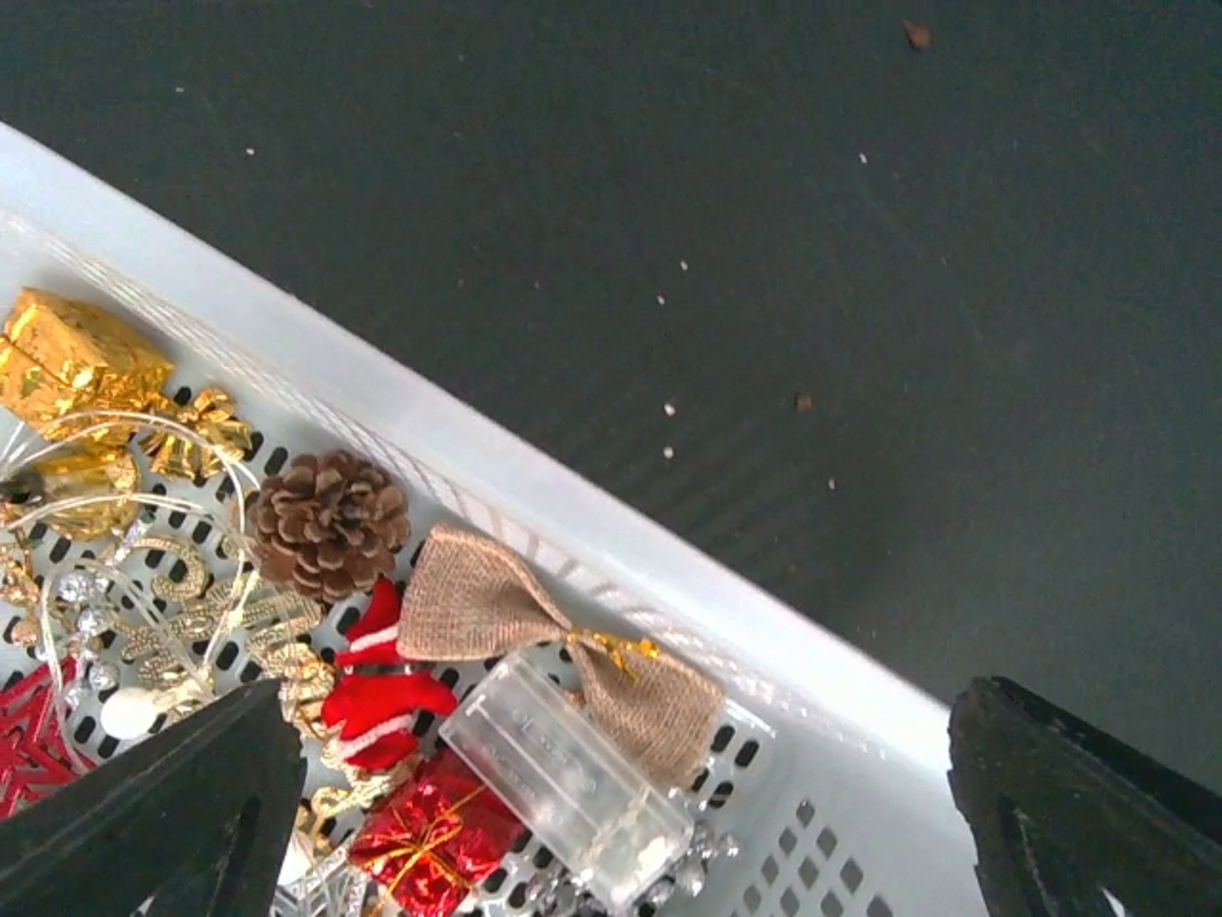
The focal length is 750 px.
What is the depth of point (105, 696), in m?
0.238
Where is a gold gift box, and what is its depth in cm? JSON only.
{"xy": [79, 360], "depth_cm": 21.0}
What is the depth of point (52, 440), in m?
0.226
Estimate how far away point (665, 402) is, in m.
0.246
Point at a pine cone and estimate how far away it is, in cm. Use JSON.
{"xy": [327, 520], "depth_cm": 20.7}
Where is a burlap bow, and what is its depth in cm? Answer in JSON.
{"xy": [476, 600], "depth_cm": 23.1}
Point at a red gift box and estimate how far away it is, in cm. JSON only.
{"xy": [432, 843], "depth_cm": 20.3}
